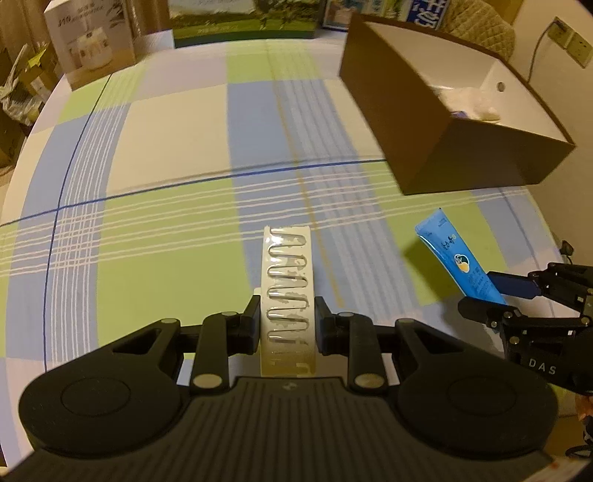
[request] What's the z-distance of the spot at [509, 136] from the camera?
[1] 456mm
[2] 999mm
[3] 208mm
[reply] [3]
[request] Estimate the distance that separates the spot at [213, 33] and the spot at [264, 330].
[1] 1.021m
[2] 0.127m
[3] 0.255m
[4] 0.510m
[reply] [4]
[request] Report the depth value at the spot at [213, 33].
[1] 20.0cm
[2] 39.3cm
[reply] [2]
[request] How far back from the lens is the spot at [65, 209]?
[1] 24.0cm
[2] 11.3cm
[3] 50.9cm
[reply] [1]
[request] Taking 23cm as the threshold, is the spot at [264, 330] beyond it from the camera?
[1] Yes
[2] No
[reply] [2]
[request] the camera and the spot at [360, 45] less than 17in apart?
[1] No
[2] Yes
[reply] [2]
